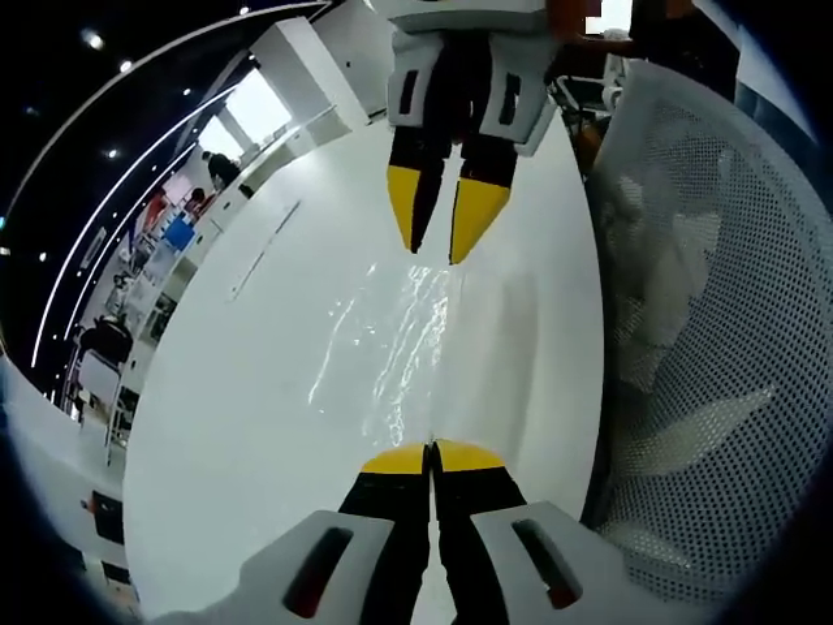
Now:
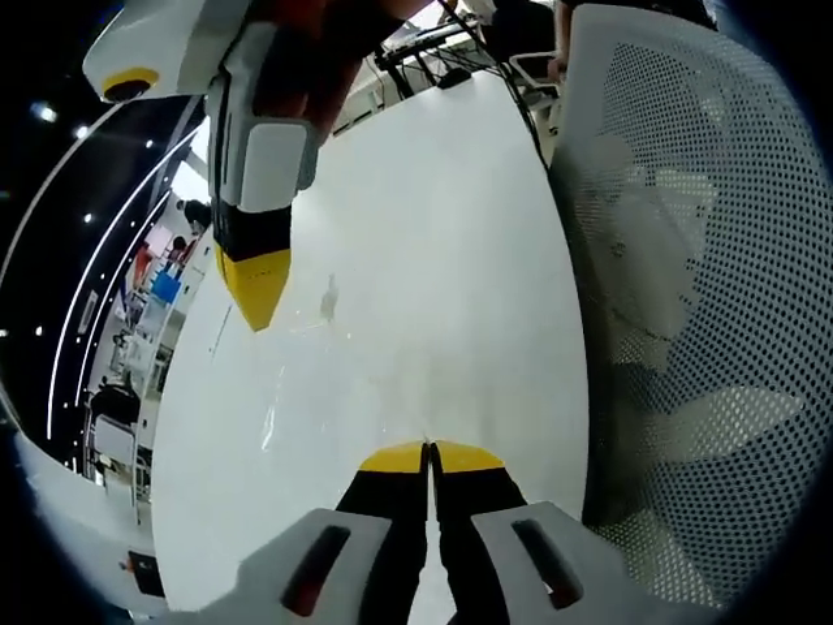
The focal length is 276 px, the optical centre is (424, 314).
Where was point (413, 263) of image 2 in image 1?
hidden
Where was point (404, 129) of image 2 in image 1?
hidden
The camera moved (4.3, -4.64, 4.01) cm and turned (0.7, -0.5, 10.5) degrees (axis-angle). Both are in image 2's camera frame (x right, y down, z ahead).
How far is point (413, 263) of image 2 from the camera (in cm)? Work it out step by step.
Same point in image 1: hidden, so can't triangulate
Depth by eye ≈ 25.5 cm
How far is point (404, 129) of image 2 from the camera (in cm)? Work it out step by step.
Same point in image 1: hidden, so can't triangulate
Depth by eye ≈ 46.6 cm
